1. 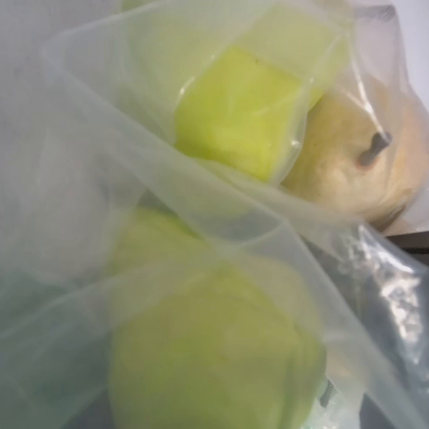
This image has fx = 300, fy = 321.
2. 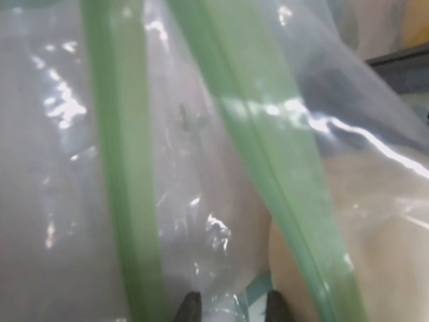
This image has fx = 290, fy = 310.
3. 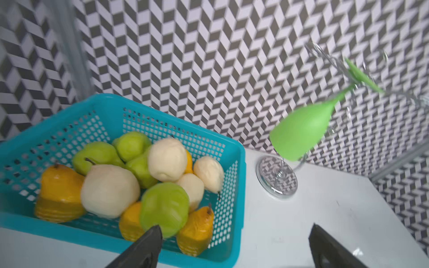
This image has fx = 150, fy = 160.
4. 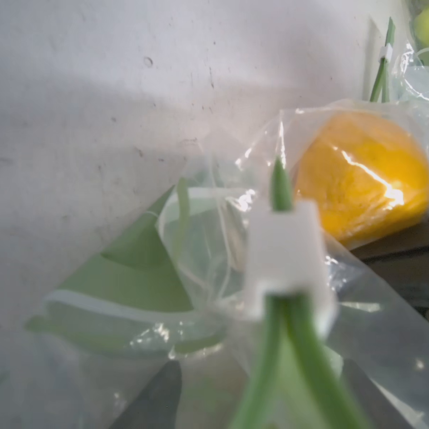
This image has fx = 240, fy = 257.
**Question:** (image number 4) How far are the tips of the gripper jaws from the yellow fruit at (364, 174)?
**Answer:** 3.5 inches

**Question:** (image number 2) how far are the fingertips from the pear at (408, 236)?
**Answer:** 2.4 inches

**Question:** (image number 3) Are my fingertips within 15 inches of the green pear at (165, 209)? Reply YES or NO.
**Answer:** YES

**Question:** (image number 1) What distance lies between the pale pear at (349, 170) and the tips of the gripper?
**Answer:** 3.2 inches

